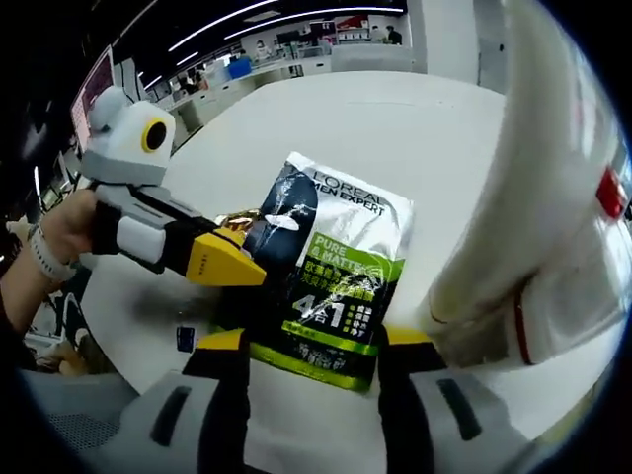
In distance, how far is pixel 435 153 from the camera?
223 mm

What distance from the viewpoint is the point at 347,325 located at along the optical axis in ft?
0.39

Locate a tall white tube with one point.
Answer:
(533, 188)

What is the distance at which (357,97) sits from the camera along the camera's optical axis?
405 mm

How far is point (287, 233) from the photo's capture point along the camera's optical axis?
0.14 metres

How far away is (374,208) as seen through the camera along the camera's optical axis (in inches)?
5.79

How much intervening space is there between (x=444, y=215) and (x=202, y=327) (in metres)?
0.23

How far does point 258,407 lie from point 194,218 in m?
0.14

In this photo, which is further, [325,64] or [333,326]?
[325,64]

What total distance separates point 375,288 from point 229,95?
2.74 meters

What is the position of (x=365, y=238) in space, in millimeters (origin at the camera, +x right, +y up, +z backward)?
(36, -2, -140)

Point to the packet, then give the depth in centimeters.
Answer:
(237, 217), 21.2 centimeters

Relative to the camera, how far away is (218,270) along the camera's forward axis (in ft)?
0.35

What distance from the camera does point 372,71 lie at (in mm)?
668

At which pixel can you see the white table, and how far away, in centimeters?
[375,118], 31.0 centimeters

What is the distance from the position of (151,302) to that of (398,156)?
0.33m

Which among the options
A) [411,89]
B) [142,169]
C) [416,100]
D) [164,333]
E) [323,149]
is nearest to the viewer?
[142,169]

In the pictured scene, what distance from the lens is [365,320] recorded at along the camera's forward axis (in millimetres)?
120

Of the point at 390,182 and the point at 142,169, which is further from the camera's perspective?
the point at 390,182

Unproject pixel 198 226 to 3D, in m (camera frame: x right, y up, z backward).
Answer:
(-0.083, 0.007, -0.134)
